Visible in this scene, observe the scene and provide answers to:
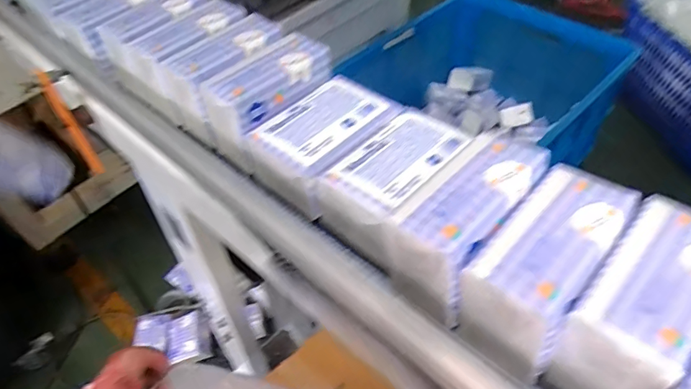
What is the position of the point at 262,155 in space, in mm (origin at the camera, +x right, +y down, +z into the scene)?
(-73, -34, 413)

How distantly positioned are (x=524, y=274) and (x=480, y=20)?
133.4 centimetres

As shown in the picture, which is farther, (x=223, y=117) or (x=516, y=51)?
(x=516, y=51)

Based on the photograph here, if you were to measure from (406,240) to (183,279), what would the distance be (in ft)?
4.04

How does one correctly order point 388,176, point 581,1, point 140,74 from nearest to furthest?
point 388,176 → point 140,74 → point 581,1

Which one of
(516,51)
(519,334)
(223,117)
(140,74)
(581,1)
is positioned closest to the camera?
(519,334)

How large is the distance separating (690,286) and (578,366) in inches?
3.09

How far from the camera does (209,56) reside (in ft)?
1.50

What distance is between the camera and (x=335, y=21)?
1154 mm

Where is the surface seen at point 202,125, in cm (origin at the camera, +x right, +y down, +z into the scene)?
(-14.7, -7.1, 48.0)

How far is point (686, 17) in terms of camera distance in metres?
1.52

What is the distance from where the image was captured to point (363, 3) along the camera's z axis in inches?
46.68

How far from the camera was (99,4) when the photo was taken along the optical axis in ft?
1.66

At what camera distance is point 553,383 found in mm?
315

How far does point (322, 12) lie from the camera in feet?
3.62

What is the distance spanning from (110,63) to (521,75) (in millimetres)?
1313

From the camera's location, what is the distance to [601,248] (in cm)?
29.0

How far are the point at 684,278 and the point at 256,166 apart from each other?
0.33 meters

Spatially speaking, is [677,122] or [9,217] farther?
[677,122]

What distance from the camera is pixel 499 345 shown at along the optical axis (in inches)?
12.20

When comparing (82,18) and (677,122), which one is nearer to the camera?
(82,18)

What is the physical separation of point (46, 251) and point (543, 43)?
1.61 m

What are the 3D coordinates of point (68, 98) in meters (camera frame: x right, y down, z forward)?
(-0.363, -0.126, 0.612)
